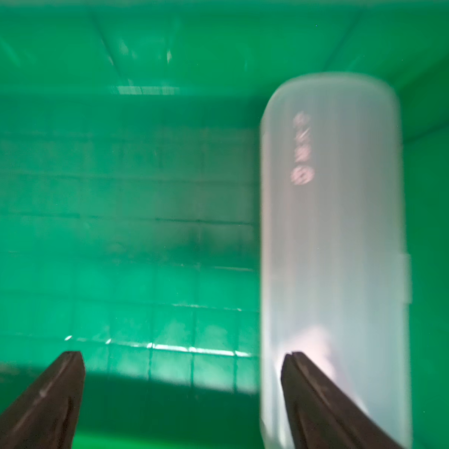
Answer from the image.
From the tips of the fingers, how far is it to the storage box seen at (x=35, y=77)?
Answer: The gap from the gripper tips to the storage box seen at (x=35, y=77) is around 189 mm.
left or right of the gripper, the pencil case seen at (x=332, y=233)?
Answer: Relative to my fingers, the pencil case seen at (x=332, y=233) is on my right.
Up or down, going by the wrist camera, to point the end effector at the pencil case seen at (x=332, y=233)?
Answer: To aim directly at the pencil case seen at (x=332, y=233), the end effector must shift, in its own camera frame, up.
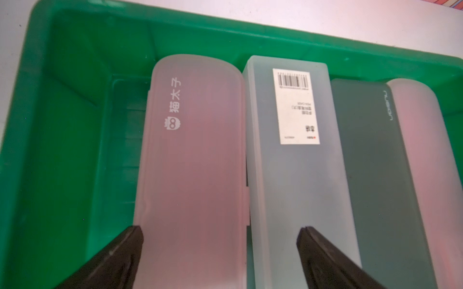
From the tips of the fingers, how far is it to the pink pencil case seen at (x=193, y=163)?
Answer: The gap from the gripper tips to the pink pencil case seen at (x=193, y=163) is around 47 mm.
